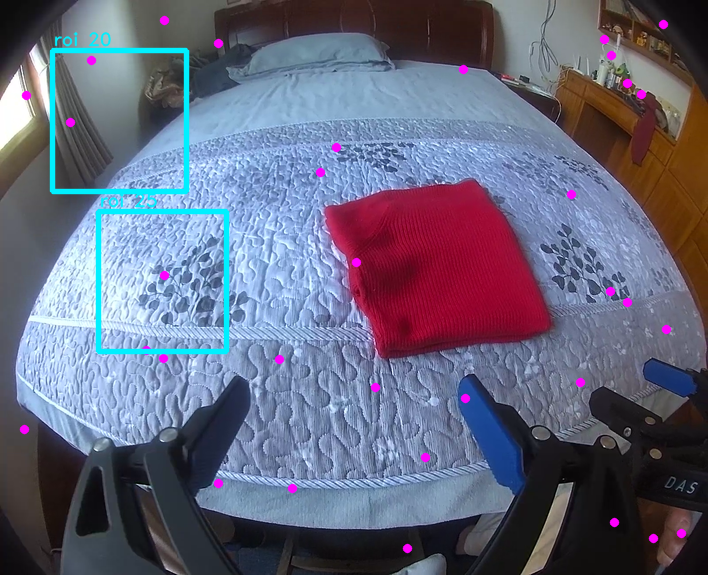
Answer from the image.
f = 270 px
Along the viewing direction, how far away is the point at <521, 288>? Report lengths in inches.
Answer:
10.3
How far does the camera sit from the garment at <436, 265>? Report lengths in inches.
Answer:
11.7
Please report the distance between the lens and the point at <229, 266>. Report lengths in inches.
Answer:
13.9
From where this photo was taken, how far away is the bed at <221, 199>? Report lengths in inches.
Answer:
17.9
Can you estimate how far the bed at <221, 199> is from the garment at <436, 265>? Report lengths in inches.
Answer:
16.3
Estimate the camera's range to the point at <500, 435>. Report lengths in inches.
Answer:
3.0
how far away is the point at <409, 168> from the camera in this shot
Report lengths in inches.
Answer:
18.9
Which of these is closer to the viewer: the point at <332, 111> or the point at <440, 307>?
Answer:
point at <440, 307>
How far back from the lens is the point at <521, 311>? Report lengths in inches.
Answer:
9.9
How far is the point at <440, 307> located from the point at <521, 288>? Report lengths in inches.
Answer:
4.0
